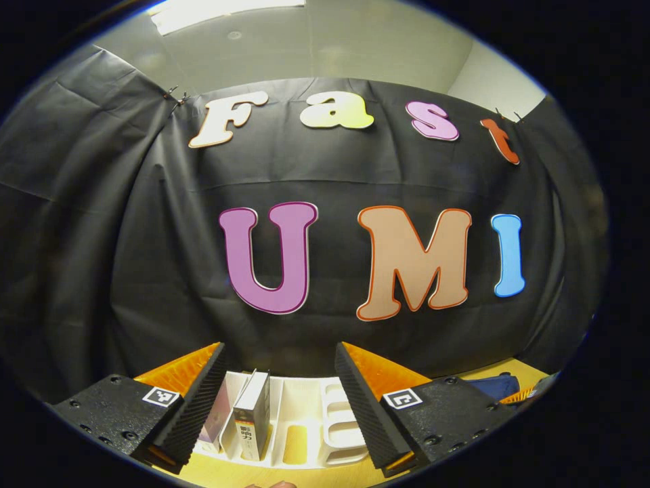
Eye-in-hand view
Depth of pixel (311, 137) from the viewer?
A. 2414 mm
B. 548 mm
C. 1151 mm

B

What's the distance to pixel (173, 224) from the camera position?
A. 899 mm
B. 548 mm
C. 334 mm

B

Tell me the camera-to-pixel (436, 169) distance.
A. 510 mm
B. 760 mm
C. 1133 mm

A

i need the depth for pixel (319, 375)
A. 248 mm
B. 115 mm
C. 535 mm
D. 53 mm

C

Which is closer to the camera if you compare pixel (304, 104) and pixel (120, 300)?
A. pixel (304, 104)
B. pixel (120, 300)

B

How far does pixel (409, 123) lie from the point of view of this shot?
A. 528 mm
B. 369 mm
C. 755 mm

A

